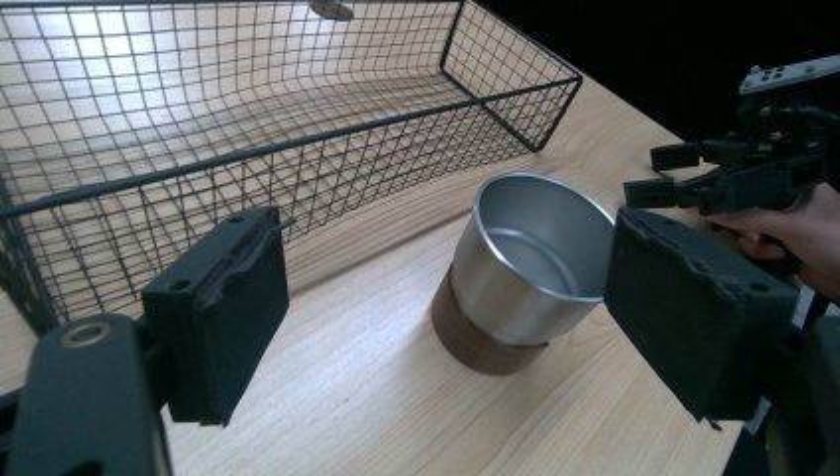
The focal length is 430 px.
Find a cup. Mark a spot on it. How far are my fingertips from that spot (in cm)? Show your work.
Where the fingertips would meet: pixel (458, 245), depth ≈ 11.2 cm
Cup: pixel (520, 290), depth ≈ 17.8 cm
Forward = object depth - fingertip depth = 17.8 - 11.2 = 6.6 cm
Right of the fingertips ≈ 3.1 cm
Down from the fingertips ≈ 2.0 cm
Total distance = sqrt(forward^2 + right^2 + down^2) = sqrt(6.6^2 + 3.1^2 + 2.0^2) = 7.6 cm
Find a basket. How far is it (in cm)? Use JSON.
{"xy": [193, 112], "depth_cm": 30.9}
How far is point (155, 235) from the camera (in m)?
0.24
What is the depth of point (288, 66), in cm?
37.7
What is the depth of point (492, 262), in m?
0.18
